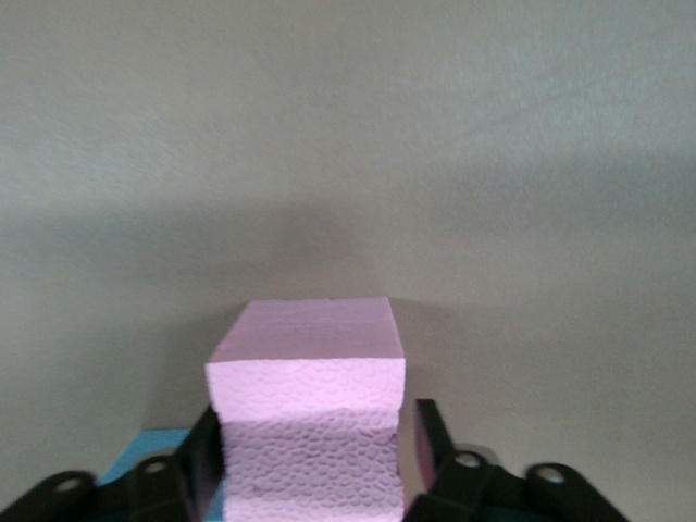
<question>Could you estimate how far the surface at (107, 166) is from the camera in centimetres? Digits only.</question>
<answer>17</answer>
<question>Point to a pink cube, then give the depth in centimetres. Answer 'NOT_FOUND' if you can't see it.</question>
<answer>(307, 376), 12 cm</answer>
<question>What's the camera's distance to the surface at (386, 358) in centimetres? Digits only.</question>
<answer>12</answer>
